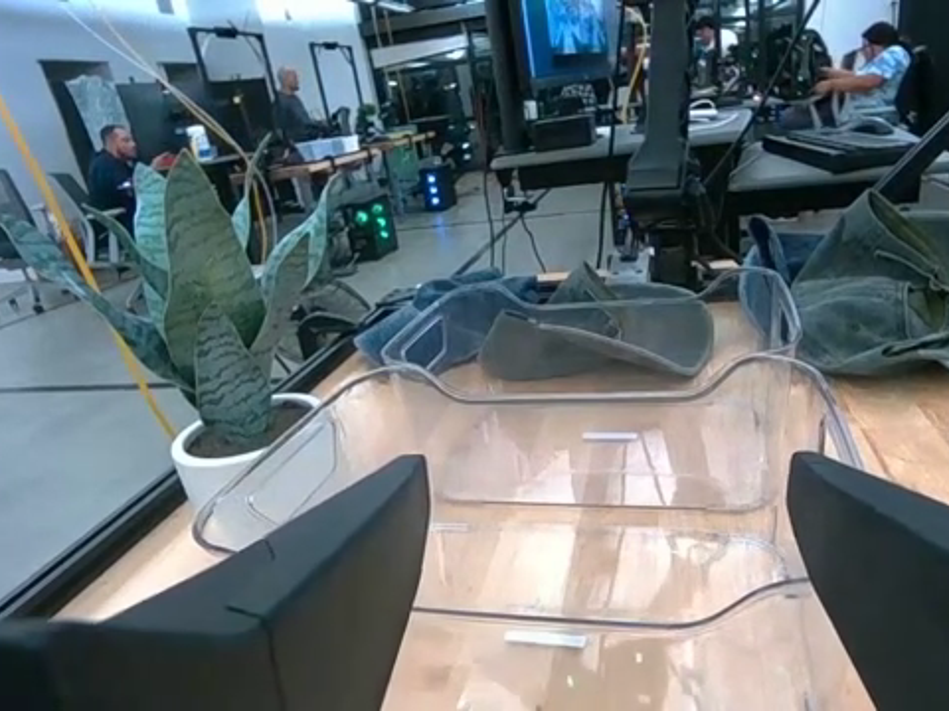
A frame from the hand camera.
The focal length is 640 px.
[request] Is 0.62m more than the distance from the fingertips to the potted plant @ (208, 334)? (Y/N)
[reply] Y
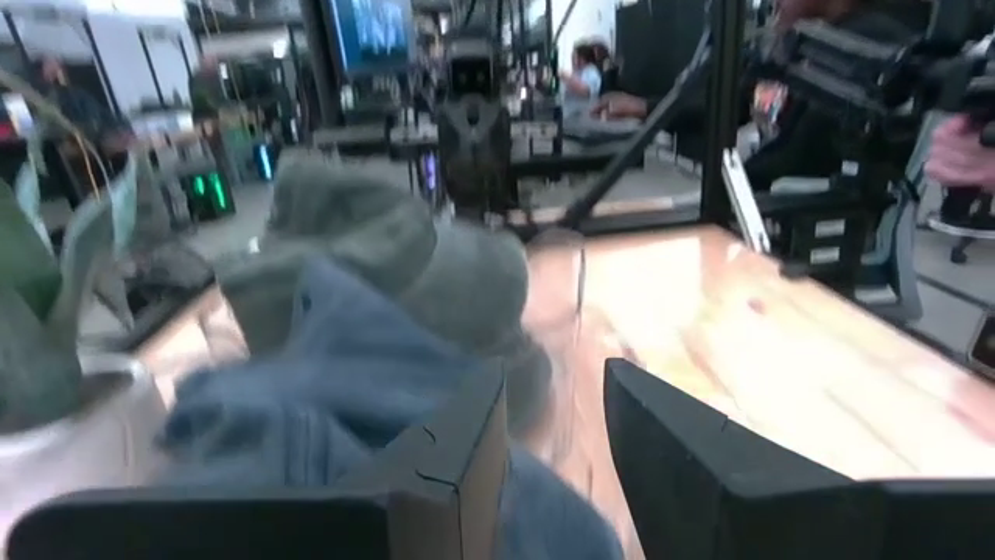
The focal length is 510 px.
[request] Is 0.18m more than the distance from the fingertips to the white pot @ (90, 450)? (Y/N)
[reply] N
